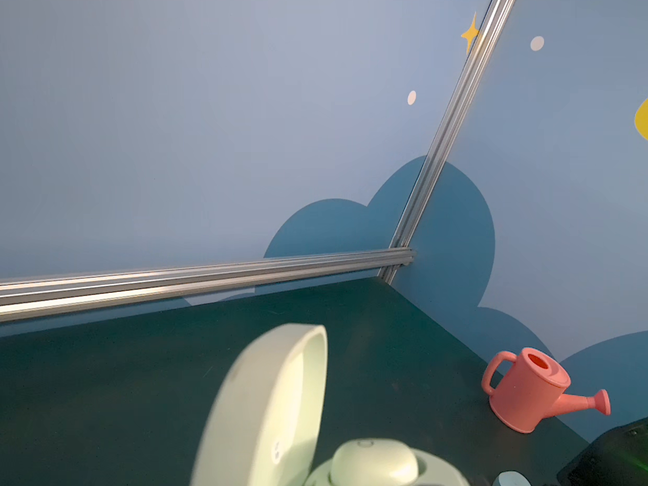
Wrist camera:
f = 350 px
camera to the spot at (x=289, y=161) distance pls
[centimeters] ~60.1 centimeters
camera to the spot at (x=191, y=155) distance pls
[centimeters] ~51.1 centimeters
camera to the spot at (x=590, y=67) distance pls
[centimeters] ~61.4 centimeters
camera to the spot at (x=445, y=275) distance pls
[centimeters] ~80.7 centimeters
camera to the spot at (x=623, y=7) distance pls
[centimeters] ~58.4 centimeters
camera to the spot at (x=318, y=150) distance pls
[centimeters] ~62.3 centimeters
